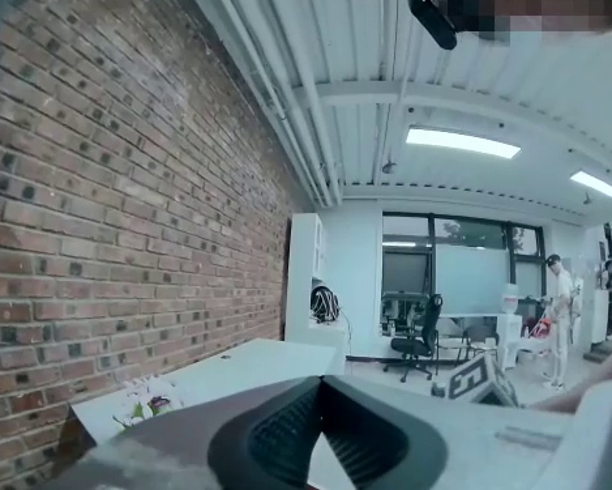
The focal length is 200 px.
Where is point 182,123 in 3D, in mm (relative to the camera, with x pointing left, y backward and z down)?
(552, -757, -561)

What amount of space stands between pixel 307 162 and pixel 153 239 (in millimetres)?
1910

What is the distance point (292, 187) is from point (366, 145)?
1.069 m

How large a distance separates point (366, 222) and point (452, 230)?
162.0 centimetres

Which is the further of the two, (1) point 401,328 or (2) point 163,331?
(1) point 401,328

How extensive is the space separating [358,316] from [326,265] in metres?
0.926

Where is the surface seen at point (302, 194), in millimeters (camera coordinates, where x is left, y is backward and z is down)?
(53, -2627, -683)

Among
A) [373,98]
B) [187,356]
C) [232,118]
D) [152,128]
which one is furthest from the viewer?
[373,98]

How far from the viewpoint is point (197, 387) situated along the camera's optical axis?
0.567 metres

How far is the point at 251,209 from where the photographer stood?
139.0cm

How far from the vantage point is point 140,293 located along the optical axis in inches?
22.79

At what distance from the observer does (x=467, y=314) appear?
265.1 centimetres

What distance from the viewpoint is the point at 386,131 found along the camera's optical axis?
200.5 cm

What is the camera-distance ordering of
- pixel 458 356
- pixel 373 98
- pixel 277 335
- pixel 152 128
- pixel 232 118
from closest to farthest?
pixel 152 128 < pixel 232 118 < pixel 373 98 < pixel 277 335 < pixel 458 356

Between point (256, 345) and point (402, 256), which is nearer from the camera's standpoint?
point (256, 345)

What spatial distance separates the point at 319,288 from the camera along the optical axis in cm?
226.0

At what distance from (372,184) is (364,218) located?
606 mm

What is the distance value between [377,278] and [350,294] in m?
0.493

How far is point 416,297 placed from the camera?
2.990 m

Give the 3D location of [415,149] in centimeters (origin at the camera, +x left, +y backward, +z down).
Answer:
(-135.0, -220.4, -123.4)

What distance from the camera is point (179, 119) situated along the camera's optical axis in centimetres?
73.9

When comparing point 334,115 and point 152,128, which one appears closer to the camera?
point 152,128

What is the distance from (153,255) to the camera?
2.138ft
